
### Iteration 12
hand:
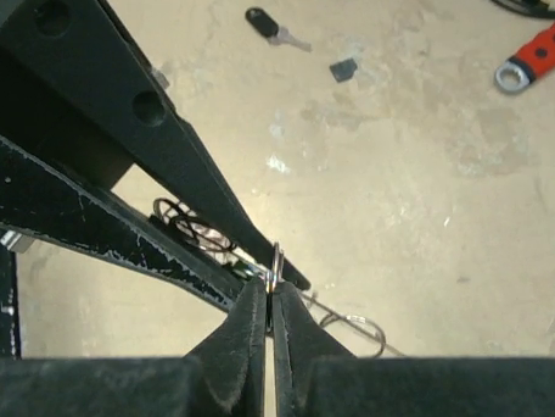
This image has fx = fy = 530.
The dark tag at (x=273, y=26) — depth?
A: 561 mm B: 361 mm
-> A
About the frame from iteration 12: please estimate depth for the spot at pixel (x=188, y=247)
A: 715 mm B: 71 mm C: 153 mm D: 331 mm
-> C

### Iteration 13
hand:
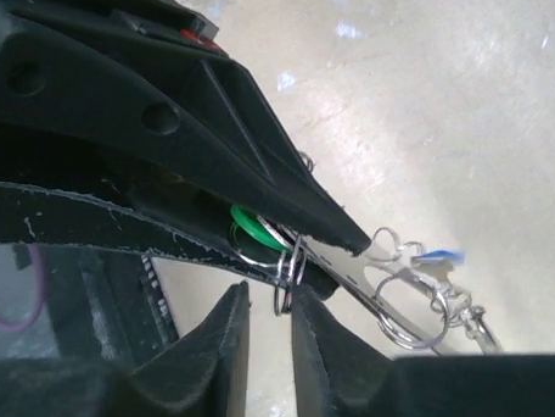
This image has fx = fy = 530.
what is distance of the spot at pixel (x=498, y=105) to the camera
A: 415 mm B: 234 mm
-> A
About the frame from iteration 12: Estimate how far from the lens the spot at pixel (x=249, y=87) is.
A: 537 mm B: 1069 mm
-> A

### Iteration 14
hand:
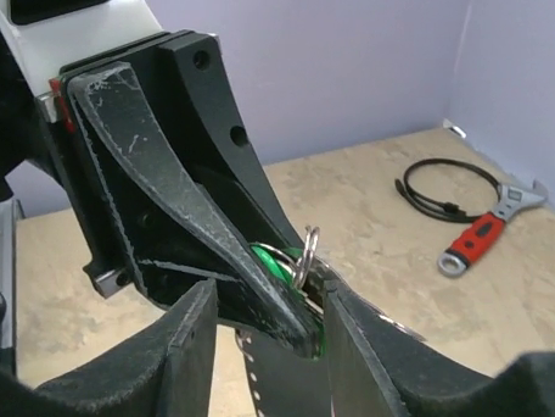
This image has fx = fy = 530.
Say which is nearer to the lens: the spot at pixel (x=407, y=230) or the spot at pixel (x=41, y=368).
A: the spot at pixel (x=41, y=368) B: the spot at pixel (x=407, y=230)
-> A

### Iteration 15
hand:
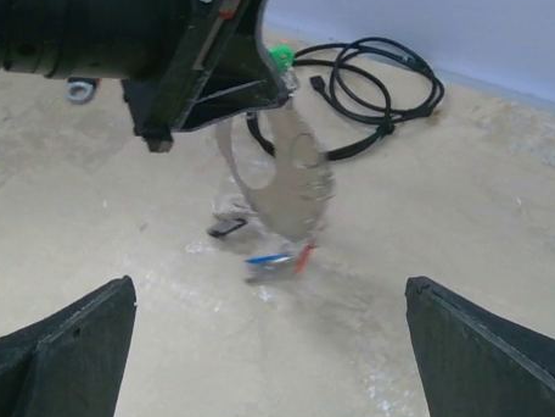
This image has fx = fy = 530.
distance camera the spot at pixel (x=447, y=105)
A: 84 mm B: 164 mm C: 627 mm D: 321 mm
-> C
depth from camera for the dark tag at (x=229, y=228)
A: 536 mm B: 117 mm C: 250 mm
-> A
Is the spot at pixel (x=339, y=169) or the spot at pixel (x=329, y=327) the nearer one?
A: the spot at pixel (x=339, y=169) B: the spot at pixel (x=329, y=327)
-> B
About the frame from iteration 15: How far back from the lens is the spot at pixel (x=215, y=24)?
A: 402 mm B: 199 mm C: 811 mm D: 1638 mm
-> B
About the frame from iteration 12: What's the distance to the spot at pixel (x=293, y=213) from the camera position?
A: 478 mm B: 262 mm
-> A
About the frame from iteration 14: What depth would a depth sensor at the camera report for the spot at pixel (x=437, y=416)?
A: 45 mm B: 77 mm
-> A
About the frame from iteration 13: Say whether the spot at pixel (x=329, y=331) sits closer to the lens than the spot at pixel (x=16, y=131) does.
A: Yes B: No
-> A
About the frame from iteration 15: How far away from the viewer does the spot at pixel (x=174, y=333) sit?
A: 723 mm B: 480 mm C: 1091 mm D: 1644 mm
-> B
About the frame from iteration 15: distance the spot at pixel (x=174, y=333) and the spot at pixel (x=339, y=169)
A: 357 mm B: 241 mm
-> B
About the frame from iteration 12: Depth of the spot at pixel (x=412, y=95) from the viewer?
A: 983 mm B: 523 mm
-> B
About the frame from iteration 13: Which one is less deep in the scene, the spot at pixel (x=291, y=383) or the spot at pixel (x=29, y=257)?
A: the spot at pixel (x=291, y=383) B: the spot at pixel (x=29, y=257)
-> A
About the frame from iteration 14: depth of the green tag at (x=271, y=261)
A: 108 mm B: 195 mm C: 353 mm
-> B
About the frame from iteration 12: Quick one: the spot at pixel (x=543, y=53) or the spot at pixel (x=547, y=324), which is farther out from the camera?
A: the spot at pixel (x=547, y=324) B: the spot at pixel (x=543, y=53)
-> B
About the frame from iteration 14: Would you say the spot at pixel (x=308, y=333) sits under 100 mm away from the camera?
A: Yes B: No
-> B
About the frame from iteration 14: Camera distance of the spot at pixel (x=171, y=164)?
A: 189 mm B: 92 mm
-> A
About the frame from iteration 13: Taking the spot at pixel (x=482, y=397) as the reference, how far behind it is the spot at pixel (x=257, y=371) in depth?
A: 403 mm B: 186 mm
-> A
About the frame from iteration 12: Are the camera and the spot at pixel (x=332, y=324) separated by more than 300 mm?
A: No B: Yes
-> B
